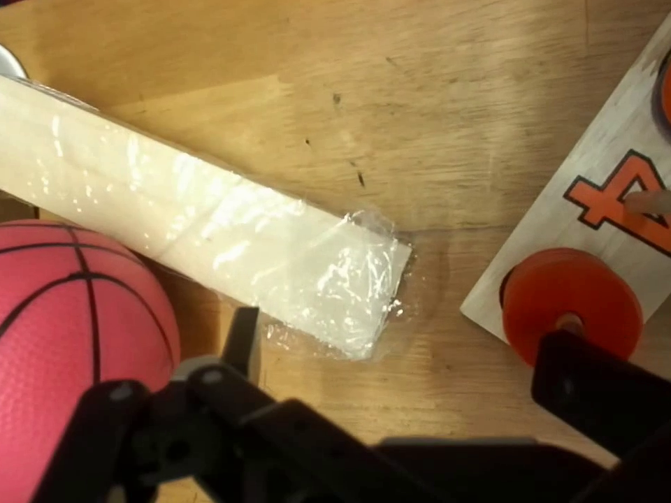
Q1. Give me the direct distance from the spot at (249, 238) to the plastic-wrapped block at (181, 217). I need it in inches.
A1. About 1.3 in.

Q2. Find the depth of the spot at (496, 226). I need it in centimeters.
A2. Looks like 20.9 cm.

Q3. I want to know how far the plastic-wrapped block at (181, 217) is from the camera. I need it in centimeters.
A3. Looks like 22.5 cm.

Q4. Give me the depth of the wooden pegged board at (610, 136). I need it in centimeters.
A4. Roughly 19.3 cm from the viewpoint.

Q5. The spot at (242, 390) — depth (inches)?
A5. I'd say 4.3 in.

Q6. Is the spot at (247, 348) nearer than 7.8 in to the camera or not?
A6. Yep.

